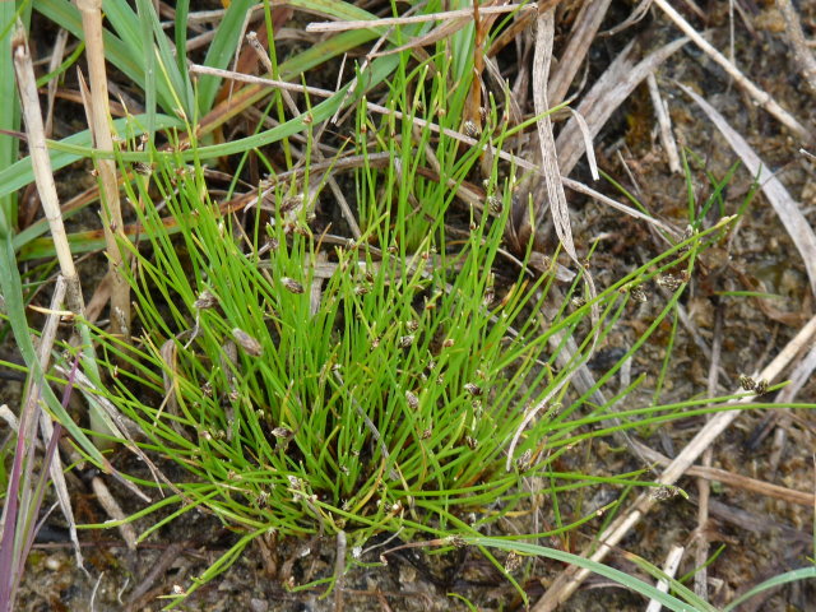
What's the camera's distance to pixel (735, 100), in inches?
10.9 in
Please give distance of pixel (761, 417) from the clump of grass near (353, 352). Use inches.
3.5 in
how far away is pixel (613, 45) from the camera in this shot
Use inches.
10.8 in
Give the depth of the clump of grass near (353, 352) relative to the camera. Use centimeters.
22.8 cm
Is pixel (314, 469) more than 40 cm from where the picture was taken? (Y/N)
N
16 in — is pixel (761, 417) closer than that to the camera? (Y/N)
Y
